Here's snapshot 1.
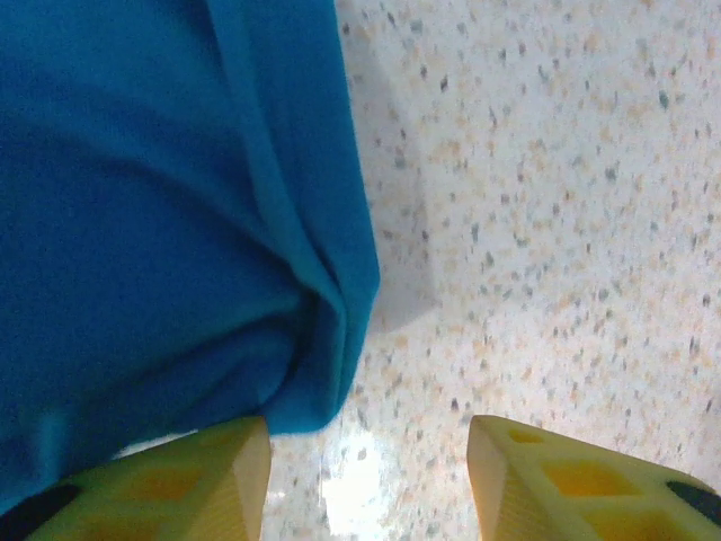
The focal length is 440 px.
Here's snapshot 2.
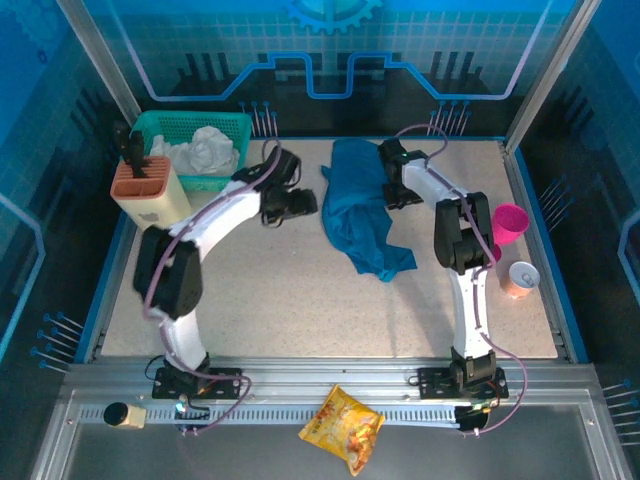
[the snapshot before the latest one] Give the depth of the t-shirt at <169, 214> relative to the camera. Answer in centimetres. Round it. approximately 9 centimeters
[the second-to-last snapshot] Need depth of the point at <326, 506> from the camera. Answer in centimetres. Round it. approximately 12 centimeters
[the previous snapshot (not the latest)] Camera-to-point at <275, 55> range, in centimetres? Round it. approximately 9 centimeters
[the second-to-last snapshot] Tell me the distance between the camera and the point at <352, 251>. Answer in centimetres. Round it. approximately 10 centimeters
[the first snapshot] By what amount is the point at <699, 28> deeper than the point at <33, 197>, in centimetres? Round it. approximately 4 centimeters
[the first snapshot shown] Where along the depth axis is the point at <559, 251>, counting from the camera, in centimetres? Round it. approximately 12 centimeters
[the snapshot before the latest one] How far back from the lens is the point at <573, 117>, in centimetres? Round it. approximately 12 centimeters
